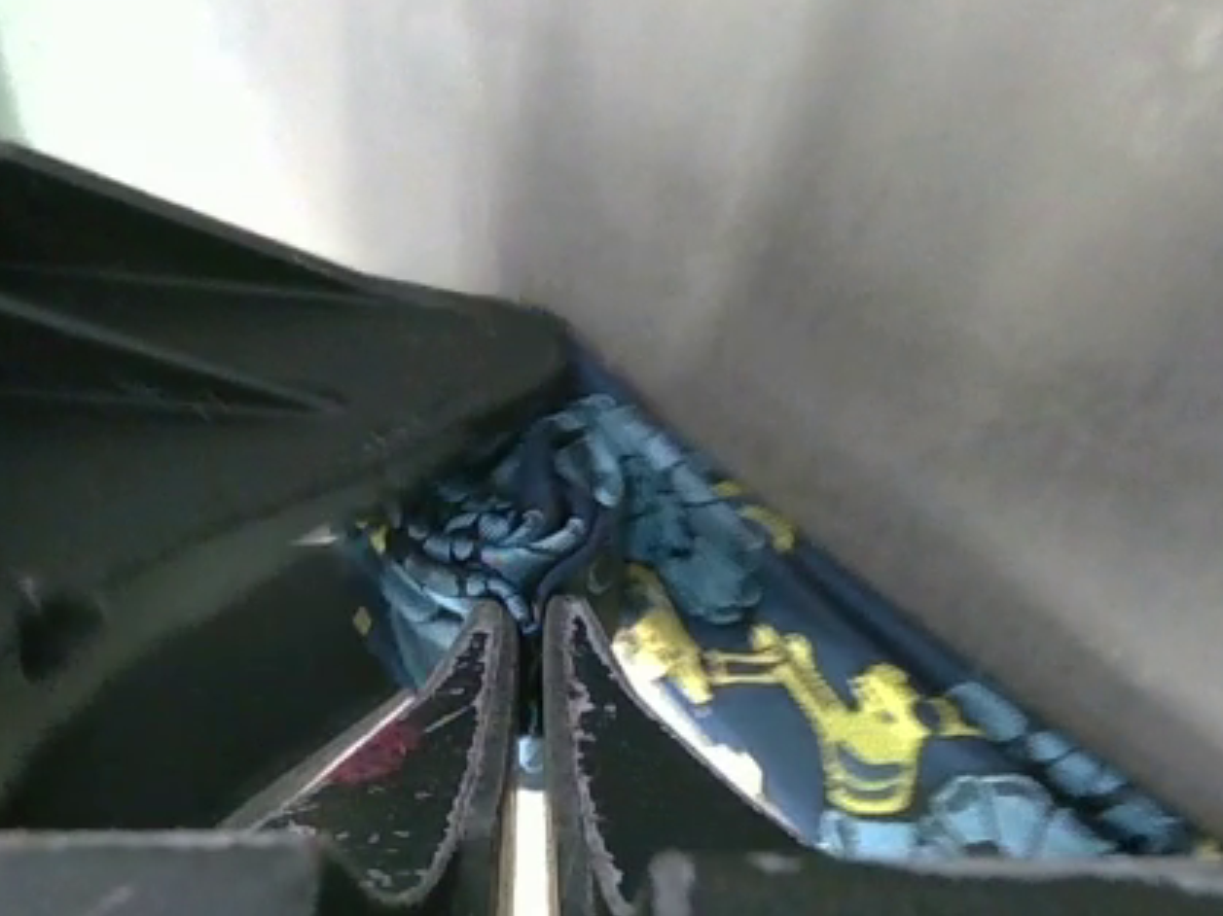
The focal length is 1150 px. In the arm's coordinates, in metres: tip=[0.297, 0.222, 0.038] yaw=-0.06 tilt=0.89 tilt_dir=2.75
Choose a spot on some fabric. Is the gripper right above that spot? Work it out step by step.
Fabric: at (862, 733)
Spot straight below the gripper: (619, 572)
Error right in the picture ~ 0.040 m
Error up in the picture ~ 0.000 m
Picture right, in the arm's axes = (cos(yaw), sin(yaw)) = (cos(-0.06), sin(-0.06)) = (0.998, -0.060)
Picture up, in the arm's axes = (-sin(yaw), cos(yaw)) = (0.060, 0.998)
Move = error right * picture right + error up * picture up = 0.040 * (0.998, -0.060) + 0.000 * (0.060, 0.998) = (0.040, -0.002) m
New position = tip + move = (0.297, 0.222) + (0.040, -0.002) = (0.337, 0.220) m
Length of the move = sqrt(0.040**2 + (-0.002)**2) = 0.040 m
Lined up (within 0.02 m)? 0.040 >= 0.02, so no
